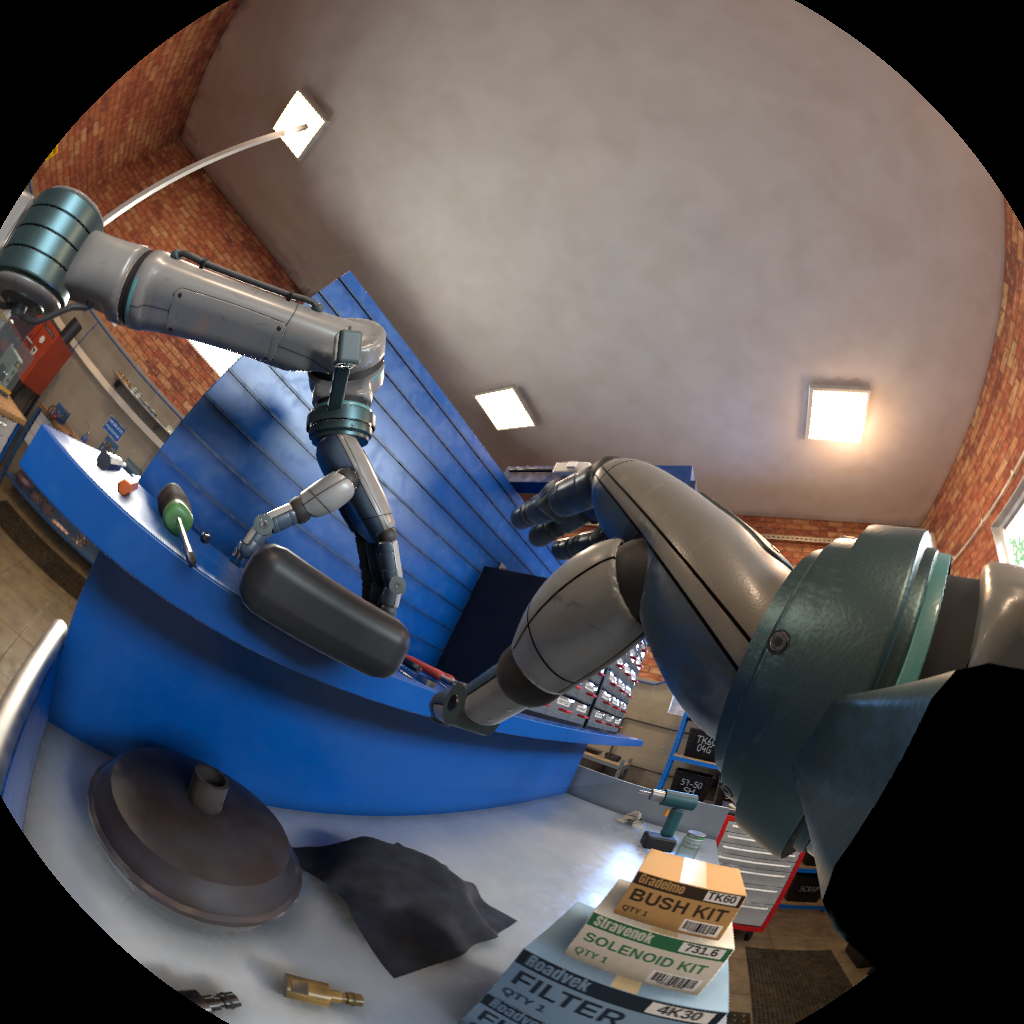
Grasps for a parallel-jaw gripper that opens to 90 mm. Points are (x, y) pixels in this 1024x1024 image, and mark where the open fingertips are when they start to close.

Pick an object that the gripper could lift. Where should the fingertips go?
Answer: [[275, 984], [366, 1007]]

